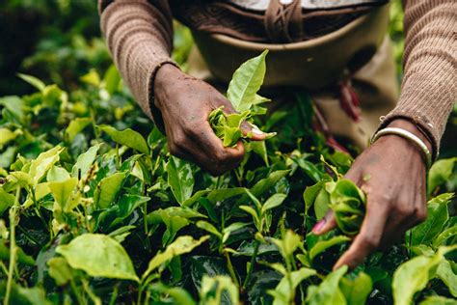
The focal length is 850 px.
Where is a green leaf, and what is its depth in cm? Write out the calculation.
Location: (98, 257)
Endpoints: (60, 245), (134, 269)
Apparent span = sqrt((134 - 60)^2 + (269 - 245)^2) = 78 px
Physical span: about 7.9 cm
Distance = focal length * physical span / apparent span = 850 * 7.9 / 78 = 86.1 cm
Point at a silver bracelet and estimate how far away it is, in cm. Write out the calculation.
Location: (409, 137)
Endpoints: (381, 129), (431, 153)
Apparent span = sqrt((431 - 381)^2 + (153 - 129)^2) = 55 px
Physical span: about 6.2 cm
Distance = focal length * physical span / apparent span = 850 * 6.2 / 55 = 95.8 cm
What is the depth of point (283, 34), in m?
1.230
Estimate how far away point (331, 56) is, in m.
1.277
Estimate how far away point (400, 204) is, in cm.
88.9
